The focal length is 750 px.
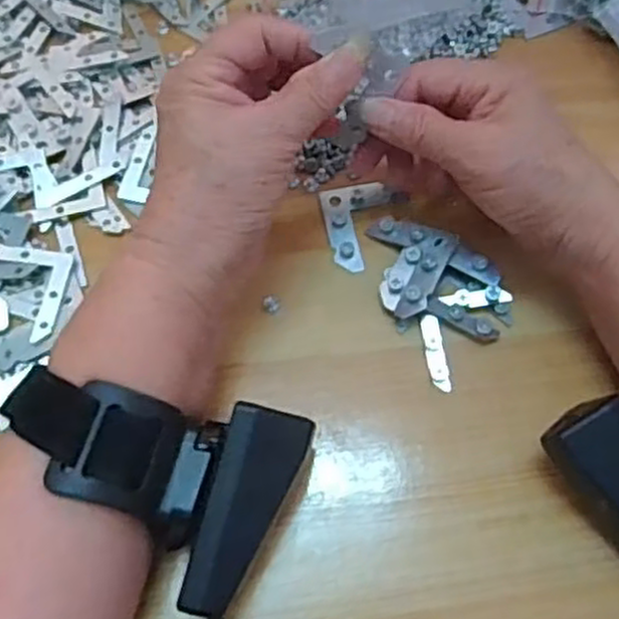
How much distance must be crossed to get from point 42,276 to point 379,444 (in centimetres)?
16.7

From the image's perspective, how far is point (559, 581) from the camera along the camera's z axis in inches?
12.06

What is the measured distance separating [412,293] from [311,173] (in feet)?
0.279

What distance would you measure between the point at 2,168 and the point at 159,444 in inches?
7.22

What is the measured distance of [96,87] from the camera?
1.297 ft

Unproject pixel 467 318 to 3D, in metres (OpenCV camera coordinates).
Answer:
(0.072, 0.003, 0.337)

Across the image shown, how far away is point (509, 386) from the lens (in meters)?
0.333

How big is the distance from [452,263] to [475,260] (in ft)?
0.035

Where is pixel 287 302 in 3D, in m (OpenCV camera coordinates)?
(-0.009, -0.005, 0.348)

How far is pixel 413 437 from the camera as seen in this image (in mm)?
328

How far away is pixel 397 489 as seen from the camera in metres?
0.318

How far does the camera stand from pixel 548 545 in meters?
0.310

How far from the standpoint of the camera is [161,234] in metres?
0.273

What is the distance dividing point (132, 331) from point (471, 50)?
25.8cm

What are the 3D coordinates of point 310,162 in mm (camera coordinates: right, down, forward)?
(1, -75, 374)

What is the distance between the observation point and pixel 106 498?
25.7 cm

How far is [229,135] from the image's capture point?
0.271 meters
